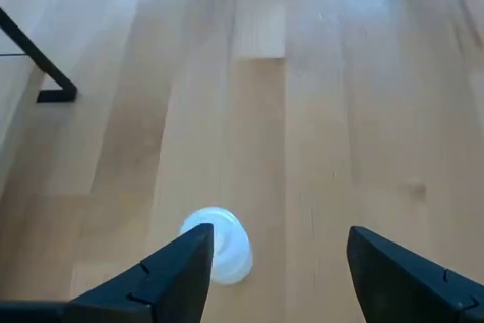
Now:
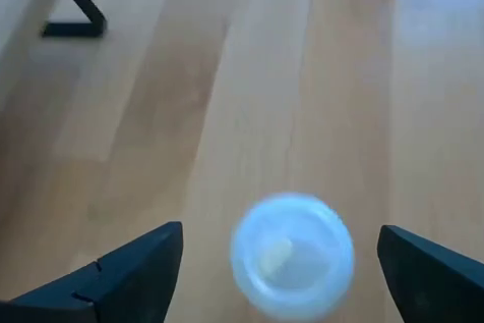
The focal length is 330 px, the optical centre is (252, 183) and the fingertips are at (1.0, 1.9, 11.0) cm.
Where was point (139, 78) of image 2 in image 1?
[108, 132]
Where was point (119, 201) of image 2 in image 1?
[103, 224]
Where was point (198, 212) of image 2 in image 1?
[161, 229]
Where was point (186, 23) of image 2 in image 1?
[139, 88]
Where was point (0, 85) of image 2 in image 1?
[10, 149]
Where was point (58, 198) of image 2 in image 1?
[56, 225]
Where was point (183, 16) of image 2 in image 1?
[136, 82]
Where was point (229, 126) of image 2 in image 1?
[176, 164]
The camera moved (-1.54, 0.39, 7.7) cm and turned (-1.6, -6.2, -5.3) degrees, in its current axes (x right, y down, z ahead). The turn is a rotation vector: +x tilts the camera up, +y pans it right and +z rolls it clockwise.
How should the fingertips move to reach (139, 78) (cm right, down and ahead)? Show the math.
Same point in image 1: (108, 132)
Lens distortion: small
With the camera's turn undone = (108, 132) rotated by (1.6, 6.2, 5.3) degrees = (154, 114)
Disparity in y = 114 - 78 = 36 px
Pixels from centre = 114 - 183 = -69 px
Depth = (focal length * move down - pixels from centre * move ahead) / disparity = (330 * 0.39 - (-69) * 7.7) / 36 = (128.7 - (-531.3)) / 36 = 660 / 36 = 18.3 cm
Right of the camera = (x - centre x) * depth / focal length = (139 - 252) * 18.3 / 330 = -6.3 cm
Down from the camera = (y - centre y) * depth / focal length = (78 - 183) * 18.3 / 330 = -5.8 cm
Offset = (right, down, depth) - fingertips = (-6.3, -5.8, 18.3) - (1.0, 1.9, 11.0) = (-7.3, -7.7, 7.3) cm
Between the fingers? no
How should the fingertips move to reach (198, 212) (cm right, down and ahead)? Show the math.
Same point in image 1: (161, 229)
Lens distortion: small
With the camera's turn undone = (161, 229) rotated by (1.6, 6.2, 5.3) degrees = (195, 212)
Disparity in x = 195 - 198 = -3 px, too small to triangulate
Depth by eye ≈ 15.2 cm
Right of the camera = (x - centre x) * depth / focal length = (198 - 252) * 15.2 / 330 = -2.5 cm
Down from the camera = (y - centre y) * depth / focal length = (212 - 183) * 15.2 / 330 = 1.3 cm
Offset = (right, down, depth) - fingertips = (-2.5, 1.3, 15.2) - (1.0, 1.9, 11.0) = (-3.5, -0.6, 4.2) cm
Between the fingers? no
